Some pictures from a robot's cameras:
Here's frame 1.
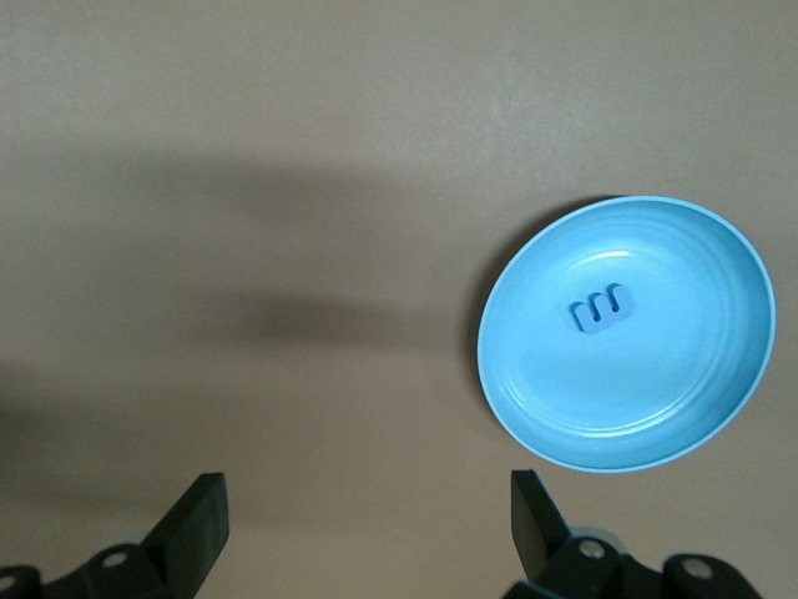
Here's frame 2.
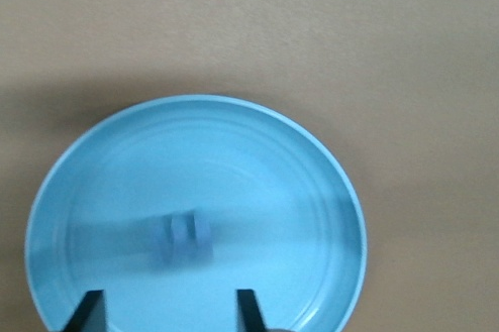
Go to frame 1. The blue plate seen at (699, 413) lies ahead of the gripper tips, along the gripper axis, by 17.2 centimetres.
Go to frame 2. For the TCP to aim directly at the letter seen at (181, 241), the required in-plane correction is 0.3 centimetres right and 0.4 centimetres up.
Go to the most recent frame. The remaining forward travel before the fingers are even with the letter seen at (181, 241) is 7.6 centimetres.
